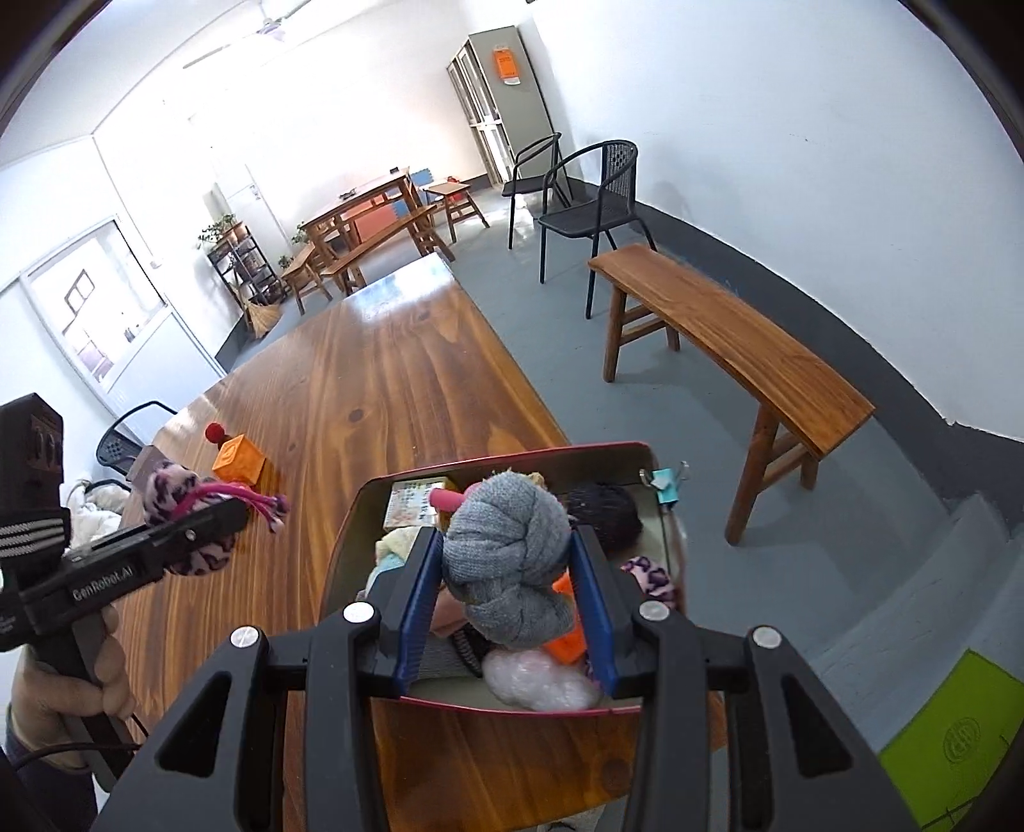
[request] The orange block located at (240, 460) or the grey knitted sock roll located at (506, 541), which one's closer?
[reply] grey knitted sock roll
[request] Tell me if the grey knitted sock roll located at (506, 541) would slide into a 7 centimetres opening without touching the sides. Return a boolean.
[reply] true
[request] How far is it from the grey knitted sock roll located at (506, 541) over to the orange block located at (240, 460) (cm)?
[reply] 50.7
